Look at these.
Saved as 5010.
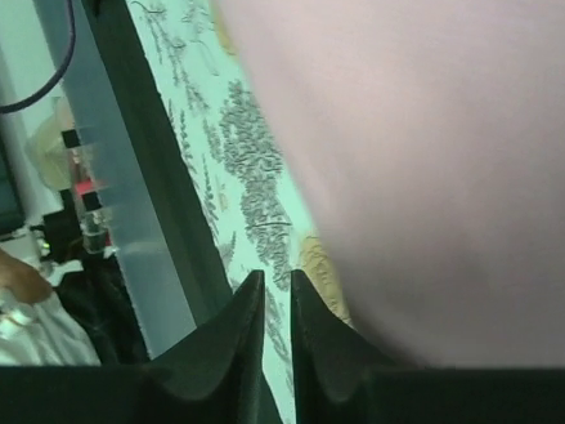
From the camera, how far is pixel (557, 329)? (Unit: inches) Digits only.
3.7
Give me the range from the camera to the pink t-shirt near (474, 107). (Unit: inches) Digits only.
3.9
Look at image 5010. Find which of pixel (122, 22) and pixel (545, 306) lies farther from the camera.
pixel (122, 22)
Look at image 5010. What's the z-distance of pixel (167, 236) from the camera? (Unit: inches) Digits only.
15.1
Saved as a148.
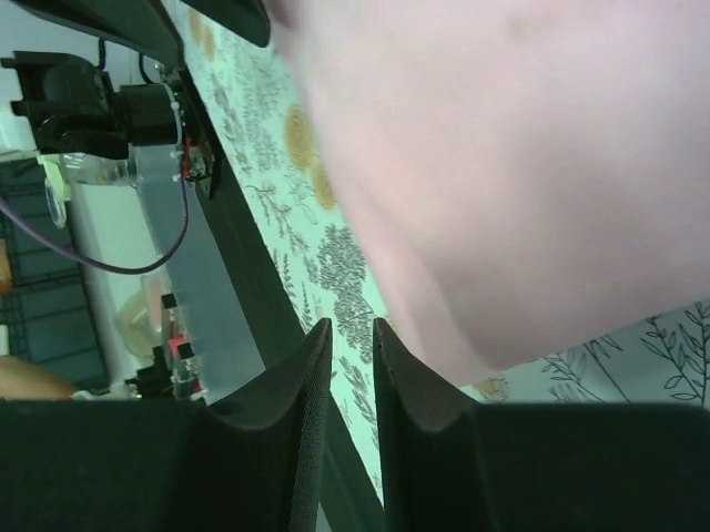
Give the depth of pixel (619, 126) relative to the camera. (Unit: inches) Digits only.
4.2
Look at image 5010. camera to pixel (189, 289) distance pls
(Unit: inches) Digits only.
14.6
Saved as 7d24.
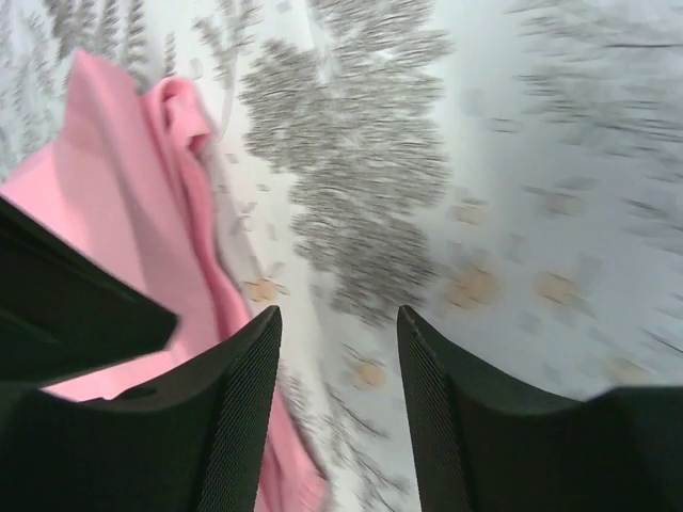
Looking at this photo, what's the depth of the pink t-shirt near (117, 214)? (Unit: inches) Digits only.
7.4
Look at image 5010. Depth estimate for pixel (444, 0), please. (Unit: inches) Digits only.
3.8
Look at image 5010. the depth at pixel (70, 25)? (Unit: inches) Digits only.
18.8
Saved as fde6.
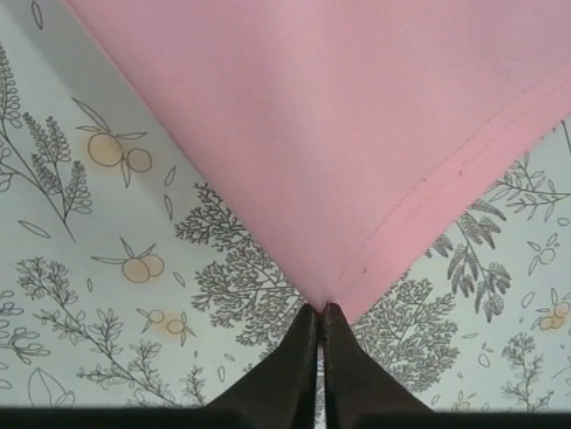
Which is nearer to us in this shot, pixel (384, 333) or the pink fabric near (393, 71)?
pink fabric near (393, 71)
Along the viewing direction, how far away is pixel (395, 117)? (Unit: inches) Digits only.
7.0
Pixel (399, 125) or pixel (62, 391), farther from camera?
pixel (62, 391)
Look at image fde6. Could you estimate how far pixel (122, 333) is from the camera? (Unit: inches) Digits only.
8.5
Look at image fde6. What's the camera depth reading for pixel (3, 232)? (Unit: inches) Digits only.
7.4
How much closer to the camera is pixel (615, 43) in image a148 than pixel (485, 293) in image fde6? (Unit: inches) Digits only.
5.3
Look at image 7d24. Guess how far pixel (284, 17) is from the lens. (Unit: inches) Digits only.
6.3
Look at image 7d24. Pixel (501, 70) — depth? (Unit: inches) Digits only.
5.0
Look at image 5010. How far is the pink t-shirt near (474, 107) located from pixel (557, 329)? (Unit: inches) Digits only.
1.8
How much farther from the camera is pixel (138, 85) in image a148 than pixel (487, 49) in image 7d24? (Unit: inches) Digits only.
12.2
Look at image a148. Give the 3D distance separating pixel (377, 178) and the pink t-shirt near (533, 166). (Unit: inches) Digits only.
2.6
